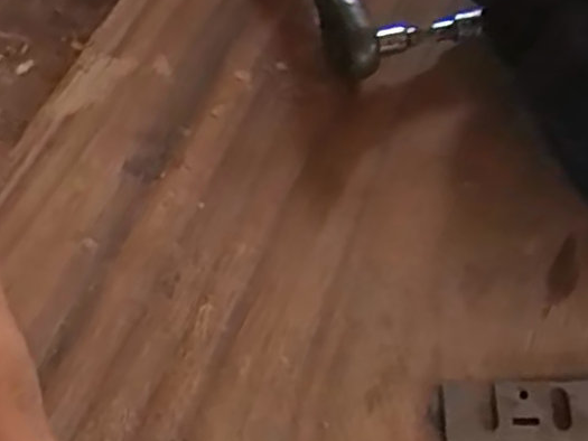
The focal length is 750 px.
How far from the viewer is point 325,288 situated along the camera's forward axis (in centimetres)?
28.5

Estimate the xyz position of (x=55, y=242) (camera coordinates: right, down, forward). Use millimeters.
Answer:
(-91, 8, 291)

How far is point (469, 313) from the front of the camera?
0.932ft

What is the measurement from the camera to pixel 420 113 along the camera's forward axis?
31.2cm

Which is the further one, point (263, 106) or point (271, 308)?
point (263, 106)

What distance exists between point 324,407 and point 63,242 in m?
0.116

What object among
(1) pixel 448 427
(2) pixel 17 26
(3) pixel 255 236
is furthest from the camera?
(2) pixel 17 26

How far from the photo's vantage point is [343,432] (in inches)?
10.46

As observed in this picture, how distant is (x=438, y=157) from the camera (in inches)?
11.95

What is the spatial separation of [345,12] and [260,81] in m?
0.046

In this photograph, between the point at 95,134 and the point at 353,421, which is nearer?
the point at 353,421

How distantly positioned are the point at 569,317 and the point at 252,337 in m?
0.120

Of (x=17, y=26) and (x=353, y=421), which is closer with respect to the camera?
(x=353, y=421)

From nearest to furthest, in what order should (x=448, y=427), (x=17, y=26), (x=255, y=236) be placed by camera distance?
(x=448, y=427) < (x=255, y=236) < (x=17, y=26)

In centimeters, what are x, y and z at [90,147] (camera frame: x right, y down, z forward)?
(-8.1, -2.9, 30.2)

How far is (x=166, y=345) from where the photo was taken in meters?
0.278

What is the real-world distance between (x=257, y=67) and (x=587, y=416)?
18.7 cm

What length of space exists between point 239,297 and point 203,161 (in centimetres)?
5.8

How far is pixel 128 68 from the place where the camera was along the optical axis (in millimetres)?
318

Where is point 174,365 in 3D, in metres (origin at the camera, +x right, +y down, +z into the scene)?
(-0.043, 0.052, 0.275)

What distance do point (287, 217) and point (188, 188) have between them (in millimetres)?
41

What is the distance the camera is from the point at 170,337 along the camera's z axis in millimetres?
279

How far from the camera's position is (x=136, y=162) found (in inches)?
11.81
